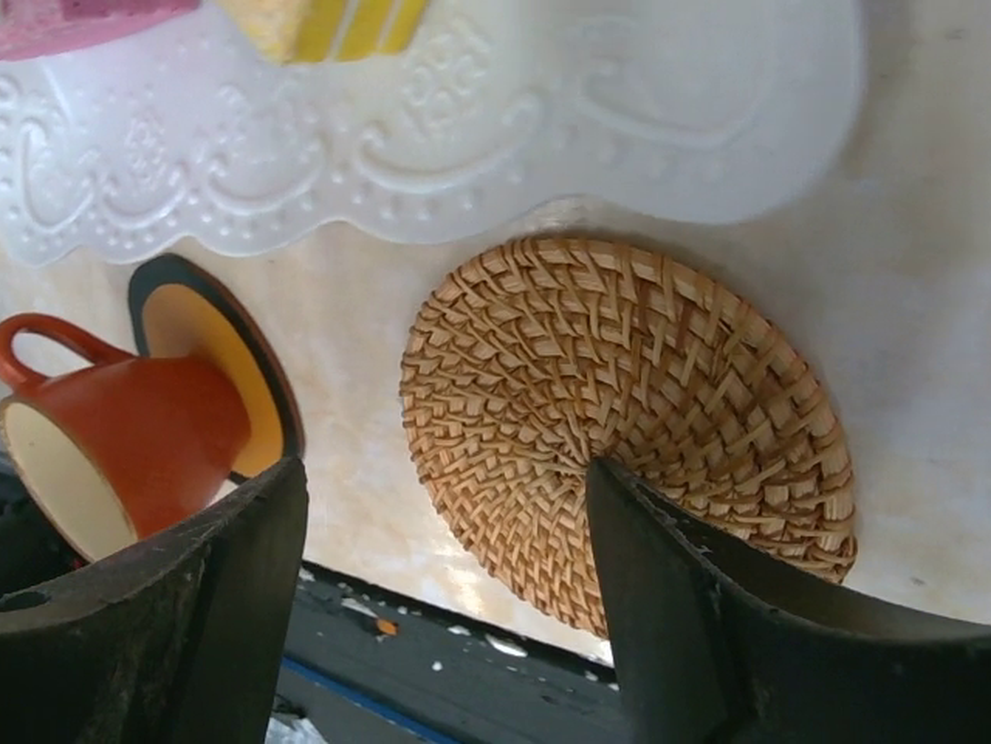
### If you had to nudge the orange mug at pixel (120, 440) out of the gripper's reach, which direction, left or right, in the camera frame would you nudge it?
left

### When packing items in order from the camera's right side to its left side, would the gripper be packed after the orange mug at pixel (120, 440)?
no

